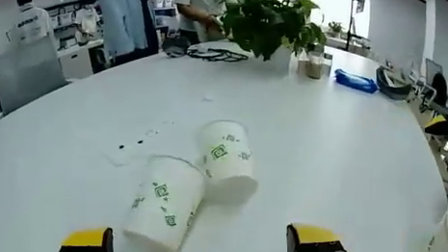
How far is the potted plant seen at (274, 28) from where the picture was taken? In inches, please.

21.4 in, roughly.

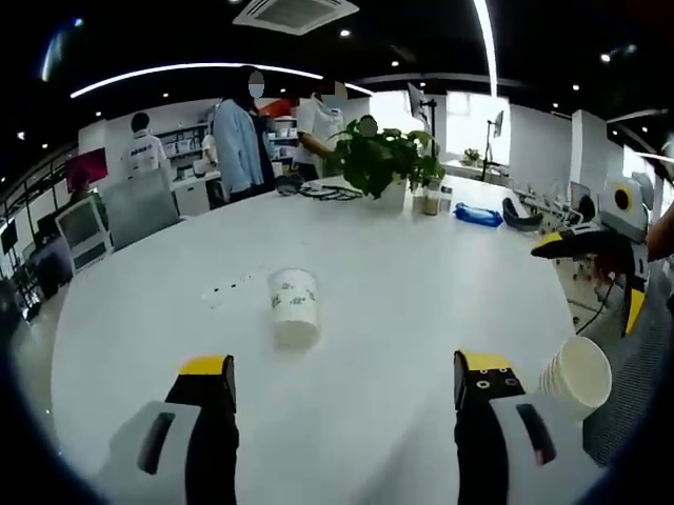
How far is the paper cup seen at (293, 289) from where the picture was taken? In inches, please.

10.5 in, roughly.

